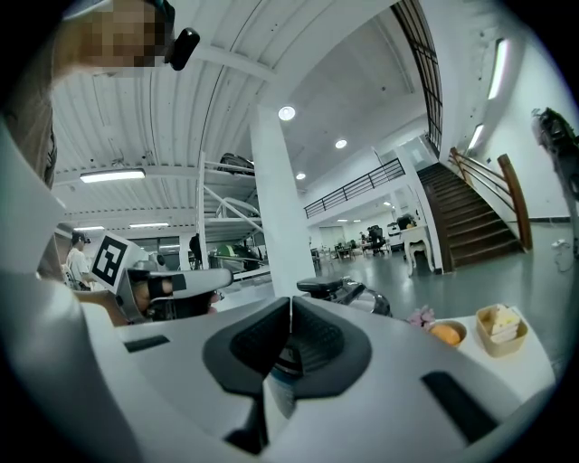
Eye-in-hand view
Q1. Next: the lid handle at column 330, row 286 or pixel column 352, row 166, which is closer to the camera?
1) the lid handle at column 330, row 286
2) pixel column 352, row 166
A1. 1)

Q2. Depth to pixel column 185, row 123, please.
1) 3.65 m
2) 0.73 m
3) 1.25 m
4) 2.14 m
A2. 3)

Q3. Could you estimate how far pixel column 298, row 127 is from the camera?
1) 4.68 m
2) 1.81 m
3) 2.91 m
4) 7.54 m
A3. 1)

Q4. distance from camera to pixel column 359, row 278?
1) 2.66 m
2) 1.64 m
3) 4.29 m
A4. 1)

